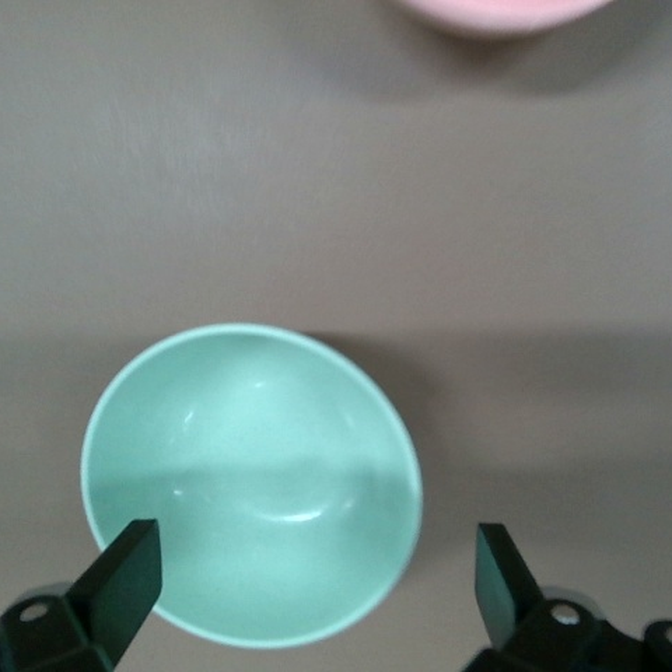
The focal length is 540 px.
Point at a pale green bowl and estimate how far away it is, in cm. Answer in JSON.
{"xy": [241, 434], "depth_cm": 25.4}
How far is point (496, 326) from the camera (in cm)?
24.4
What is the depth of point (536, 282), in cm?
23.9
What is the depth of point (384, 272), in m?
0.245
